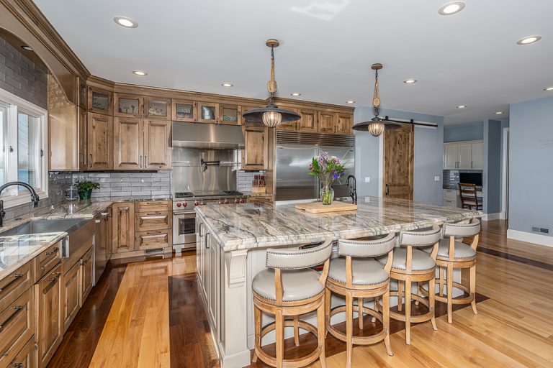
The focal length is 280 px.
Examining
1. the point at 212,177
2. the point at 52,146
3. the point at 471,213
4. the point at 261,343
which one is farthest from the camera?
the point at 212,177

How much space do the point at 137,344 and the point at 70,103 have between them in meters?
2.88

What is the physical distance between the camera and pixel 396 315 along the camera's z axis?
2352mm

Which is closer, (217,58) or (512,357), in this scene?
(512,357)

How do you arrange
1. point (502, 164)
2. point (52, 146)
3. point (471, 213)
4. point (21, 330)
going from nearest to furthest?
point (21, 330)
point (471, 213)
point (52, 146)
point (502, 164)

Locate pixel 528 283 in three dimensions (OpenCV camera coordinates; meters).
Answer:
(2.92, 1.16, 3.30)

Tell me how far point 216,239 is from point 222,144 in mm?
2917

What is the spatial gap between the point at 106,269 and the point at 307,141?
3.69 m

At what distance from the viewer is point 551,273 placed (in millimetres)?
3625

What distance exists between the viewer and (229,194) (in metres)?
4.80

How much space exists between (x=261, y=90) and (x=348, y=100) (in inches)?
62.1

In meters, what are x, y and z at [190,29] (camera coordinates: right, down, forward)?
(-0.76, -1.37, 2.52)

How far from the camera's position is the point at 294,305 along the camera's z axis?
1.70 meters

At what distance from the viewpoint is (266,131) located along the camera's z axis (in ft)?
16.8

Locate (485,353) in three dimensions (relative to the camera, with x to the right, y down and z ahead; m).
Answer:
(1.52, 1.23, 2.06)

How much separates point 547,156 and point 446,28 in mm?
4051

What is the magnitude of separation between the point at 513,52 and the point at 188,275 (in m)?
4.43

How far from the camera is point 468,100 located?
16.5ft

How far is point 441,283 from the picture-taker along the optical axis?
2.74 metres

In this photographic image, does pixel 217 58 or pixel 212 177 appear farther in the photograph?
pixel 212 177

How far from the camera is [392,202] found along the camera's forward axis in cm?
347

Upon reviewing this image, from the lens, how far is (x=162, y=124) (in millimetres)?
4441
